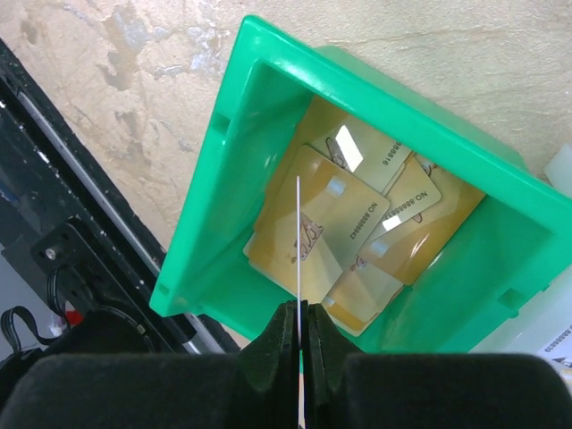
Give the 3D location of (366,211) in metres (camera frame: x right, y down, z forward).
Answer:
(0.042, -0.002, 0.200)

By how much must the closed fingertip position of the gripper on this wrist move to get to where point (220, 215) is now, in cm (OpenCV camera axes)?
(-3.4, -3.7, 2.5)

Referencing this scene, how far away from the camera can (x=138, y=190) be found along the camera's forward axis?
0.273 metres

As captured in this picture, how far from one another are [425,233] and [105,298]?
0.251 metres

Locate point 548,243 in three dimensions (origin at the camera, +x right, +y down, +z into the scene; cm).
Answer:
(7.7, 0.9, 10.9)

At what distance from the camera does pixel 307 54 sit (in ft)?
0.367

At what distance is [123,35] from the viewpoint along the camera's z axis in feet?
0.735

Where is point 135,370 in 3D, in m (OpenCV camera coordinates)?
(-0.013, 0.013, 0.033)

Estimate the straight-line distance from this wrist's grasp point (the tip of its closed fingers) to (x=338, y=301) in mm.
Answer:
95

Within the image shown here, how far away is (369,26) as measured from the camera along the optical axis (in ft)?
0.571

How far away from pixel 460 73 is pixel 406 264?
0.100 metres

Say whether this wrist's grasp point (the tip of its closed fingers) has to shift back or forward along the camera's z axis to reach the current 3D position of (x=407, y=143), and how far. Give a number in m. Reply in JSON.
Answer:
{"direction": "back", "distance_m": 0.033}

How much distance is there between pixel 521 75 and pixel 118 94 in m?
0.220

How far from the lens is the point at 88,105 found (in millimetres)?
257

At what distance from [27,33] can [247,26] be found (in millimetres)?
210

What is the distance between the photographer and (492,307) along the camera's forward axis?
12.4cm

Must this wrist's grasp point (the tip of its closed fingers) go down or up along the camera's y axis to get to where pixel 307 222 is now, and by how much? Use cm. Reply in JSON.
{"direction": "up", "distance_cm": 3.3}

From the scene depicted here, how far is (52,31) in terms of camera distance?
0.793 feet

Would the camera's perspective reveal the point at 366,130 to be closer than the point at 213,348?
Yes

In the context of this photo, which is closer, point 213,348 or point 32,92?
point 32,92

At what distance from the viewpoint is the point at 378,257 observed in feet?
0.695

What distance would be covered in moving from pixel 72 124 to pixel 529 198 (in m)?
0.274

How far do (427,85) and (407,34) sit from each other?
0.95 inches

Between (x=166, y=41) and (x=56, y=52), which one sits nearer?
(x=166, y=41)

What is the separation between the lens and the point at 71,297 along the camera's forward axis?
1.088 feet

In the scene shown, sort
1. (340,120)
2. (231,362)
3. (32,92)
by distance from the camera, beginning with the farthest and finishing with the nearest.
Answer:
1. (32,92)
2. (340,120)
3. (231,362)

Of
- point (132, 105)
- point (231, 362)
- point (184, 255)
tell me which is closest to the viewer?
point (231, 362)
